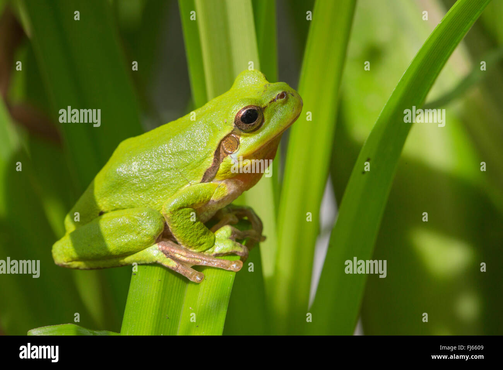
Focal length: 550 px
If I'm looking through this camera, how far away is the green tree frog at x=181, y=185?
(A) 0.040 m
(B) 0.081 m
B
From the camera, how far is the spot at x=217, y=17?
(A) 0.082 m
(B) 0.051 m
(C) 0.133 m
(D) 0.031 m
A
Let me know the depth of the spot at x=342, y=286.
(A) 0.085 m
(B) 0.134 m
A
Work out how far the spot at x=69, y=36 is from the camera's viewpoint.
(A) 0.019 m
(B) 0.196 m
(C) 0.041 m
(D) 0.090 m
D
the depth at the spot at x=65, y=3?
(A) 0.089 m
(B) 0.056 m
A
